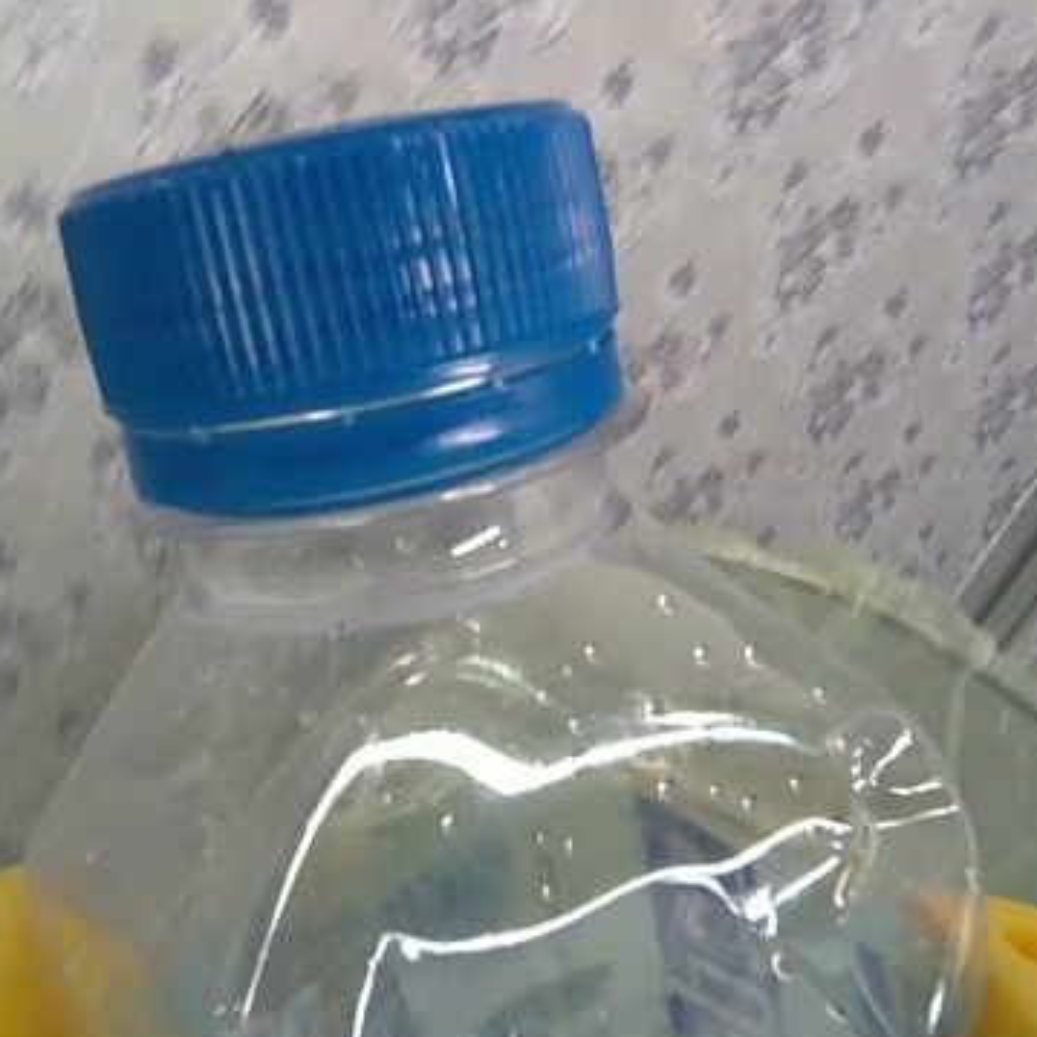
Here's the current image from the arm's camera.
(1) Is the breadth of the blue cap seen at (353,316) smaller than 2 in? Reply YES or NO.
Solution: YES
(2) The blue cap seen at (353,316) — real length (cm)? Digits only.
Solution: 3.9
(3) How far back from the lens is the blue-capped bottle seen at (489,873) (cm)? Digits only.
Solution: 7.6
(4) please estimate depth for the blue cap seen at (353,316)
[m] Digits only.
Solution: 0.075
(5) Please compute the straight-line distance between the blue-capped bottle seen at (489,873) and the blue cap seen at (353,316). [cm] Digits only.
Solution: 3.8
